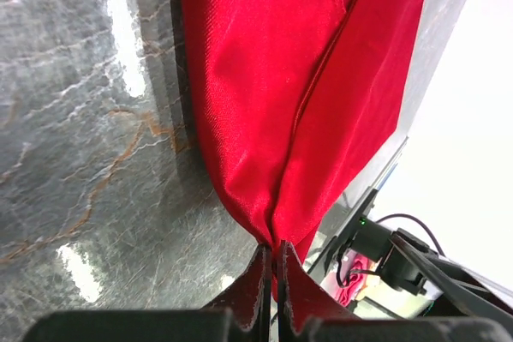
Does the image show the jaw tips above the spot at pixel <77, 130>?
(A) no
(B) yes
(A)
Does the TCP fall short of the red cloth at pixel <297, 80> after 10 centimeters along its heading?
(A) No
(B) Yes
(A)
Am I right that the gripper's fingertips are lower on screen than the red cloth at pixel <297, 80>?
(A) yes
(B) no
(A)
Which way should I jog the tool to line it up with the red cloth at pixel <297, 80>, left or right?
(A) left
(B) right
(B)
